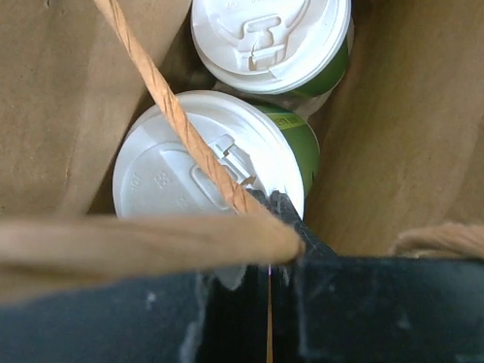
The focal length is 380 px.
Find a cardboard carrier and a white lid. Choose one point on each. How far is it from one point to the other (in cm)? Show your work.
Cardboard carrier: pixel (453, 120), depth ~ 15.4 cm
White lid: pixel (272, 6), depth ~ 19.7 cm
Difference across the image ~ 9.7 cm
Depth difference = 19.7 - 15.4 = 4.3 cm
Total distance = sqrt(difference across the image**2 + depth difference**2) = sqrt(9.7**2 + 4.3**2) = 10.6 cm
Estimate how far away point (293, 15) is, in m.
0.194
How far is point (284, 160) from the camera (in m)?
0.154
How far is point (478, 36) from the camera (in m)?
0.144
